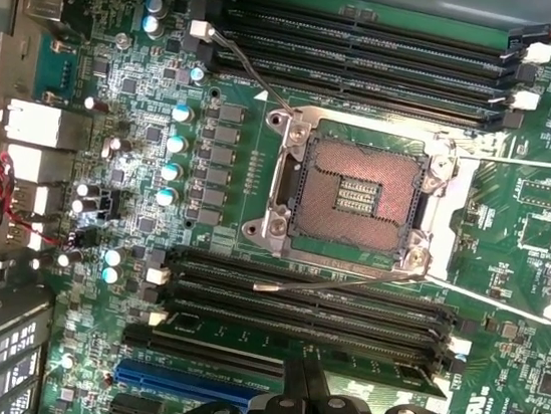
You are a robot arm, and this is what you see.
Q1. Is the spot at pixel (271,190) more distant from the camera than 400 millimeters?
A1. No.

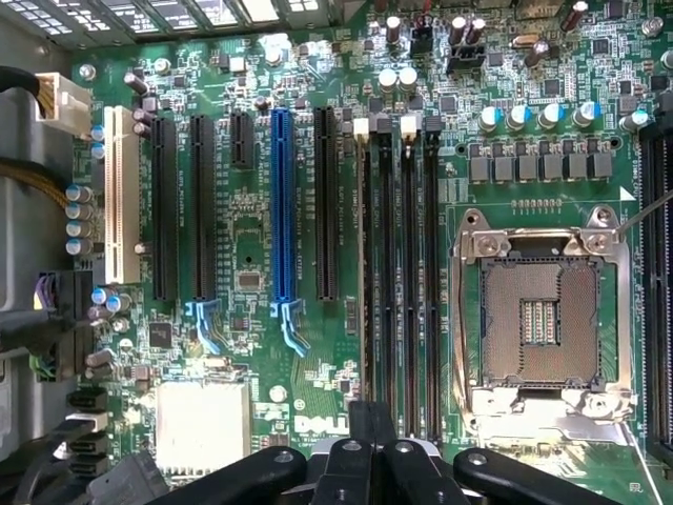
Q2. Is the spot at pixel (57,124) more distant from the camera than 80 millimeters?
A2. Yes.

